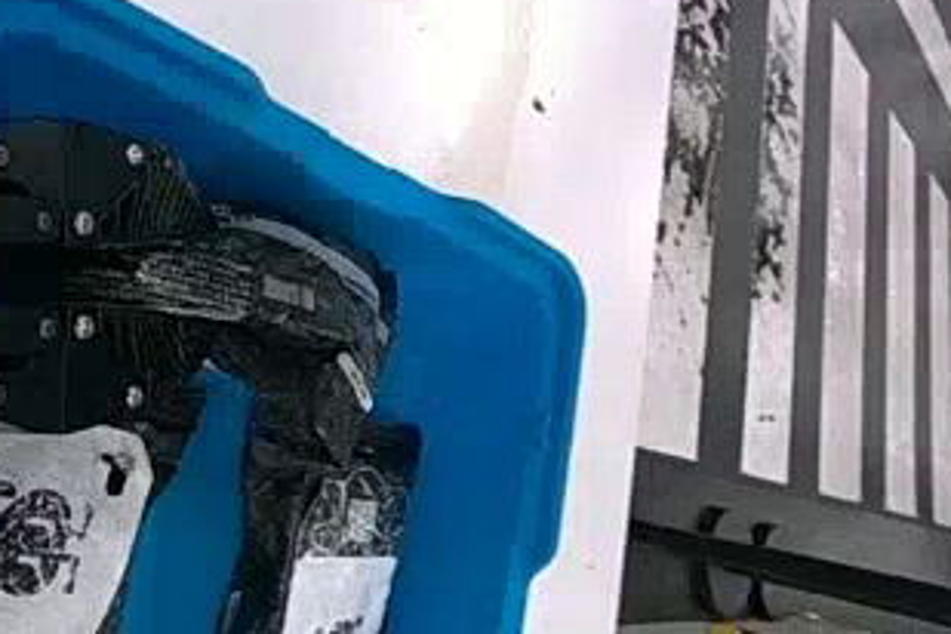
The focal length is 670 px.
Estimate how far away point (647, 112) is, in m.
0.467
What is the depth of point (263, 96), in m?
0.188
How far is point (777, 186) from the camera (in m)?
2.571
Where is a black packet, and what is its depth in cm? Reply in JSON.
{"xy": [321, 509], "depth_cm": 22.6}
